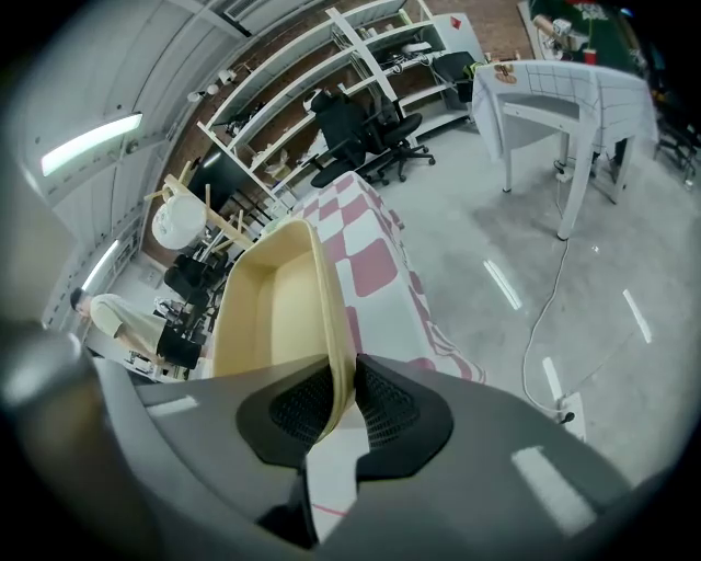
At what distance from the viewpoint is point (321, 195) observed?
0.52 meters

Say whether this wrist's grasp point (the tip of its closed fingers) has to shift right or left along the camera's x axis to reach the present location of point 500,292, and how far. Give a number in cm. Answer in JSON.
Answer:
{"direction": "right", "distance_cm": 68.1}

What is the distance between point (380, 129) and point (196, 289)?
124.70 inches

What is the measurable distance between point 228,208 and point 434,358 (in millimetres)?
3475

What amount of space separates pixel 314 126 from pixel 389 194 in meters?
1.52

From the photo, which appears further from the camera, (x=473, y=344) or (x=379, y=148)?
(x=379, y=148)

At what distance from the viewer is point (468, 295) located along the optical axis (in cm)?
67.9

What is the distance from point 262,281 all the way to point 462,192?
136.2 centimetres

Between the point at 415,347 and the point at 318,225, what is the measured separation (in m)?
0.36

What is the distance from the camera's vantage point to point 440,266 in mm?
830

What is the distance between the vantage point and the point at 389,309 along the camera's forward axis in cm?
17.8

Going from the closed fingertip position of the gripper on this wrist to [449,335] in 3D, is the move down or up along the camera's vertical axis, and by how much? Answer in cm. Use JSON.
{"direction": "down", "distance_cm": 20.9}

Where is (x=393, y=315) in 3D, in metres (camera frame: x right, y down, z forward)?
(0.046, 0.042, 0.172)

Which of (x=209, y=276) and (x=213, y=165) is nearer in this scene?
(x=213, y=165)

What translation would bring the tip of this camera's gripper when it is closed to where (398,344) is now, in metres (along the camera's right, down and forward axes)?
(0.053, 0.014, 0.045)

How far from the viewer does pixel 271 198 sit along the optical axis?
8.738 feet

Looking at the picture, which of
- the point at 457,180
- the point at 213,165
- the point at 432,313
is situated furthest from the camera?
the point at 213,165

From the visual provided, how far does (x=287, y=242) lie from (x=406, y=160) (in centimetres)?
206.3

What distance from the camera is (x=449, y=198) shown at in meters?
1.02

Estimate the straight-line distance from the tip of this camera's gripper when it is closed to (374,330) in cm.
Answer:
7.6

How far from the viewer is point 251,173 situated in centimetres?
176.1

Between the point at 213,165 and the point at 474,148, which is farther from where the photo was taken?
the point at 213,165

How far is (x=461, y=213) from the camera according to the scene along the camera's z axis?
2.993ft

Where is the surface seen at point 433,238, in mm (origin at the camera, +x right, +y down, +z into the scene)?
(508, -234, 947)

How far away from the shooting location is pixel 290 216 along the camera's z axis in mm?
579

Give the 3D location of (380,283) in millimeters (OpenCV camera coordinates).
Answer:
(37, 9, 204)

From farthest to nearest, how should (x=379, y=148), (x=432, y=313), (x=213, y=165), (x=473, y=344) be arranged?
(x=213, y=165) > (x=379, y=148) > (x=432, y=313) > (x=473, y=344)
